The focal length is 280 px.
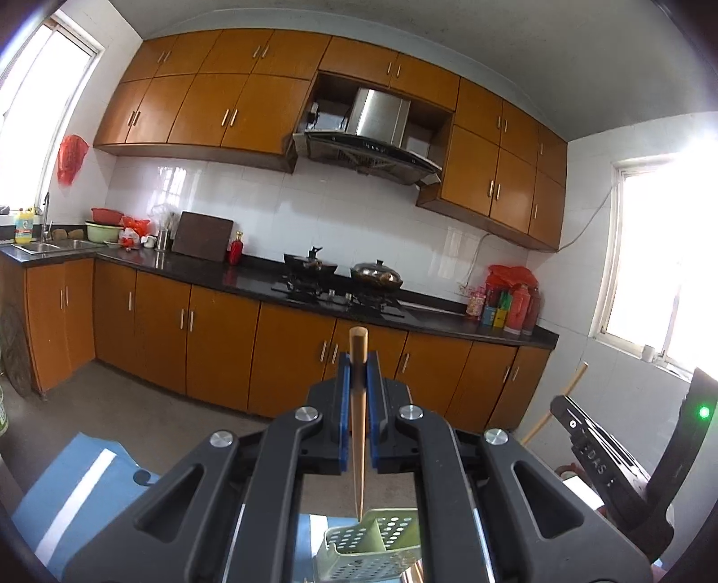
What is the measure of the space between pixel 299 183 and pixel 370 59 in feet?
3.226

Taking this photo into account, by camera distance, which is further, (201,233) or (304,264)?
(201,233)

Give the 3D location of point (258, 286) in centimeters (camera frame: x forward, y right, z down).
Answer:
(134.9, -50.9, -3.2)

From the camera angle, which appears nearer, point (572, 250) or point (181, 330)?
point (181, 330)

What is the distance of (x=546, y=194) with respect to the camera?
159.9 cm

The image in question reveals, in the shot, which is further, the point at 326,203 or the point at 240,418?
the point at 326,203

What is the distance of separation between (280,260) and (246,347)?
69.8 centimetres

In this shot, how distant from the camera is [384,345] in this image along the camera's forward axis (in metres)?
1.380

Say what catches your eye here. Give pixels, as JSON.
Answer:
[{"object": "blue striped desk", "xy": [76, 498]}]

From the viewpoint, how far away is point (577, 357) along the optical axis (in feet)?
4.437

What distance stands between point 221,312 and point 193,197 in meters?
1.000

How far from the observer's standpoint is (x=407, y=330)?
138.3cm

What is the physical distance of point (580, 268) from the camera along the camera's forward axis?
145.8cm

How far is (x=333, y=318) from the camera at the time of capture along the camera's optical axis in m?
1.318

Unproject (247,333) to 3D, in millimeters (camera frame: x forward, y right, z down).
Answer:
(1270, -547, 203)

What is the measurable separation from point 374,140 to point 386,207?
1.941 feet

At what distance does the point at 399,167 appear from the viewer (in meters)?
1.486

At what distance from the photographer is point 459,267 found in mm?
1974
